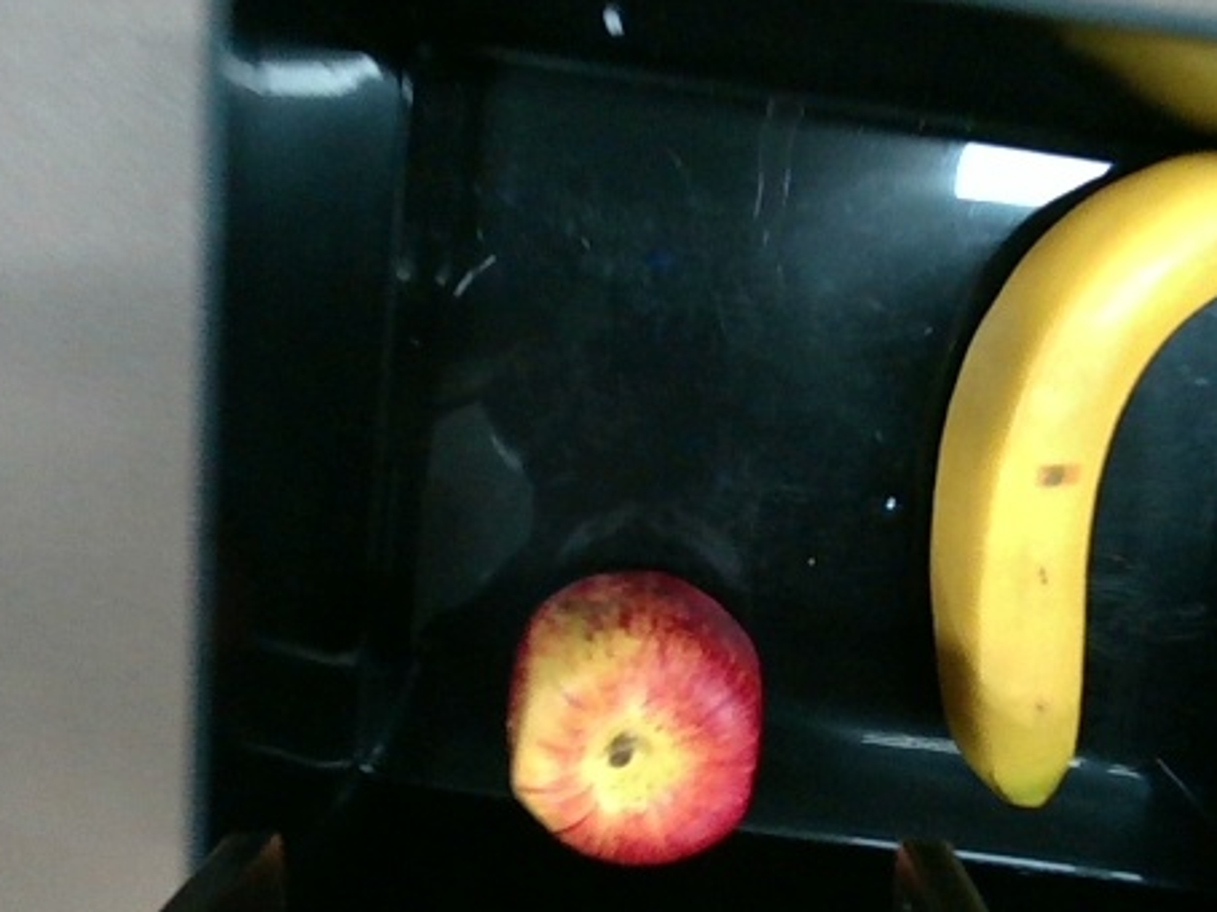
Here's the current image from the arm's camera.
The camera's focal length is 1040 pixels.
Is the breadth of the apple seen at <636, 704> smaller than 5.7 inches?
Yes.
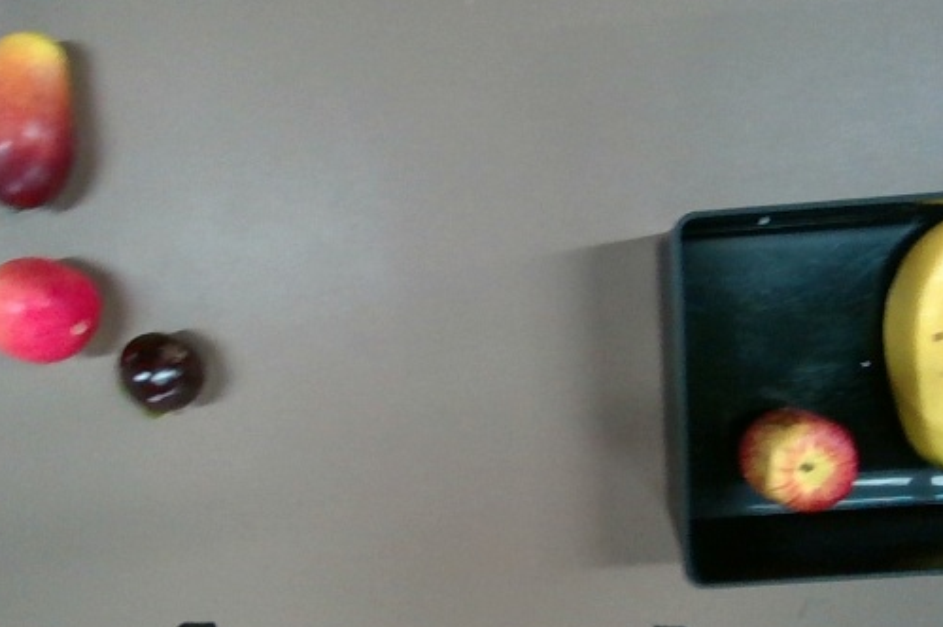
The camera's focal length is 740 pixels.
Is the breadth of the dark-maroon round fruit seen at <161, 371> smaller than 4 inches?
Yes.
